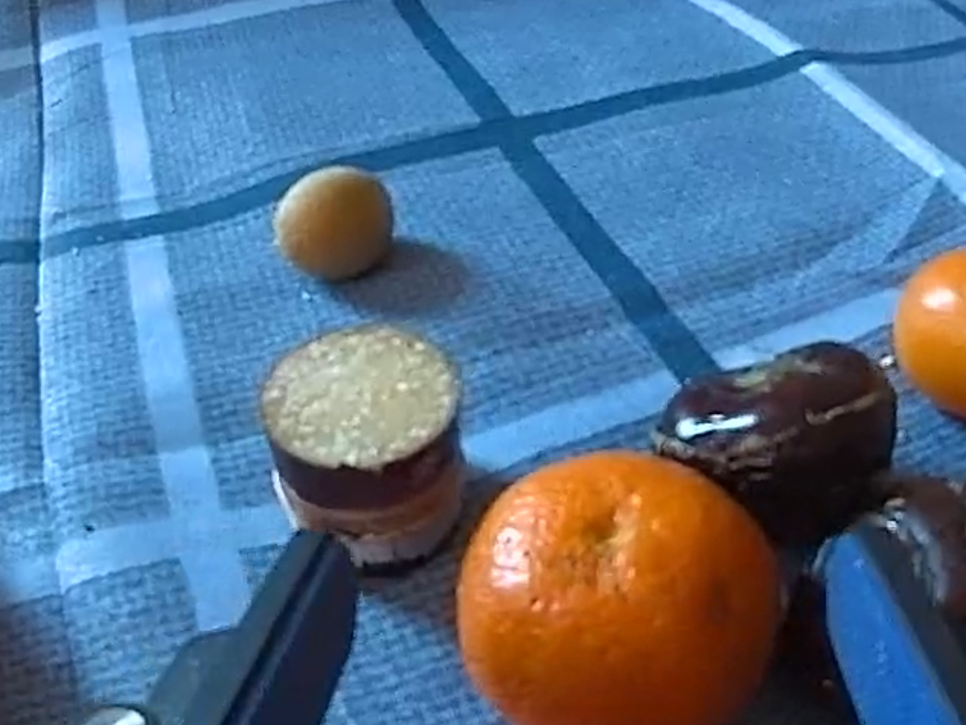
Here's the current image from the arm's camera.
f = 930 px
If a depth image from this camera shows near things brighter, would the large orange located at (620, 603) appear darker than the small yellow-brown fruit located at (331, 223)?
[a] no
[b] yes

[a]

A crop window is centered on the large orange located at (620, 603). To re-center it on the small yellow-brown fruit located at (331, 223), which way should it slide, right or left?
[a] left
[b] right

[a]

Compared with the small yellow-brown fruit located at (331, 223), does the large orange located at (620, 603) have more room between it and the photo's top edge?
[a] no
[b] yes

[b]

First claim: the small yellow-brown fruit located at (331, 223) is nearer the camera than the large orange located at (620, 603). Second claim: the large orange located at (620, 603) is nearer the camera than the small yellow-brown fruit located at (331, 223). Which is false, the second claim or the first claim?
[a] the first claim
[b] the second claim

[a]

